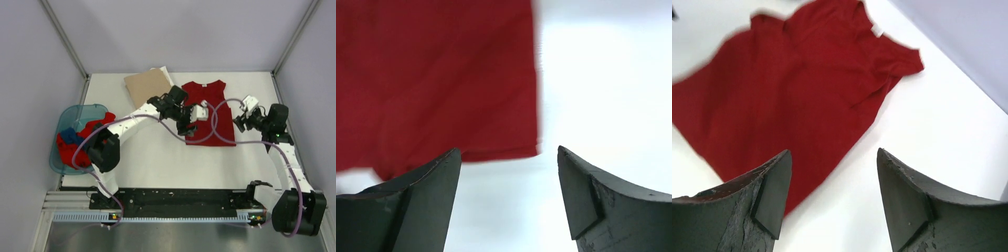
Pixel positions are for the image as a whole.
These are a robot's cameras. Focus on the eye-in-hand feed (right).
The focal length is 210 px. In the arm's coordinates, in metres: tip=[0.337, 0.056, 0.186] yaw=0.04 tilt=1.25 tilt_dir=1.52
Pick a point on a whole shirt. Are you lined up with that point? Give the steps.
Whole shirt: at (792, 89)
Going straight down, the gripper lands at: (807, 179)
Offset right in the picture ≈ -0.032 m
Offset up in the picture ≈ 0.135 m
Picture right, in the arm's axes = (cos(yaw), sin(yaw)) = (cos(0.04), sin(0.04)) = (0.999, 0.040)
Picture up, in the arm's axes = (-sin(yaw), cos(yaw)) = (-0.040, 0.999)
Move = offset right × picture right + offset up × picture up = -0.032 × (0.999, 0.040) + 0.135 × (-0.040, 0.999) = (-0.037, 0.134) m
Goal = tip + move = (0.337, 0.056) + (-0.037, 0.134) = (0.300, 0.190) m
Distance to move = √((-0.037)² + 0.134²) = 0.139 m
Lined up (within 0.02 m)? 0.139 ≥ 0.02, so no
